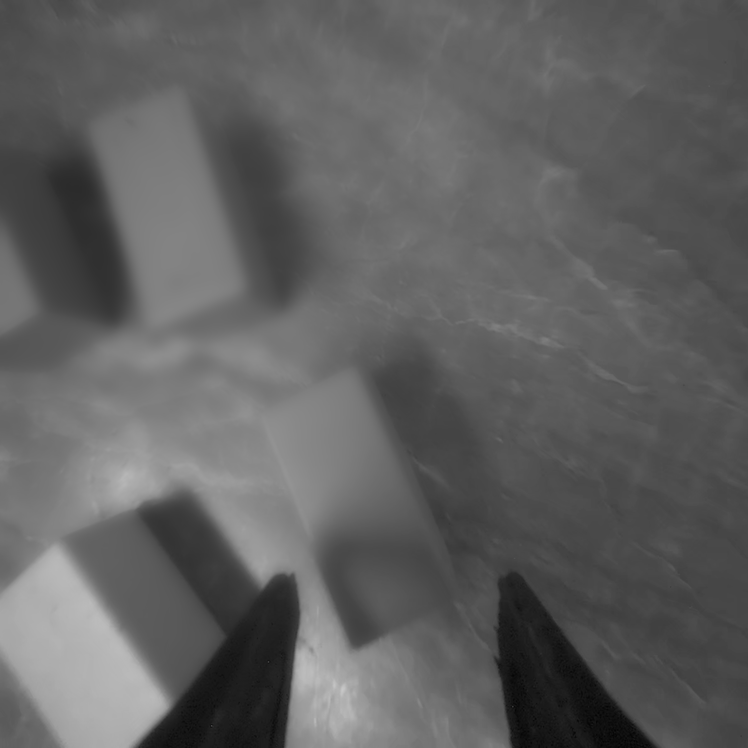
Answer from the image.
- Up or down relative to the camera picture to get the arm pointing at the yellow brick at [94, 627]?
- Down
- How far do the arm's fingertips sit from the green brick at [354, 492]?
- 2.5 cm
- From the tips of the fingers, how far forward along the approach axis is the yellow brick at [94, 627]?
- 0.6 cm
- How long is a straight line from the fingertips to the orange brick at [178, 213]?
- 10.7 cm
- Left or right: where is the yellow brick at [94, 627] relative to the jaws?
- Left
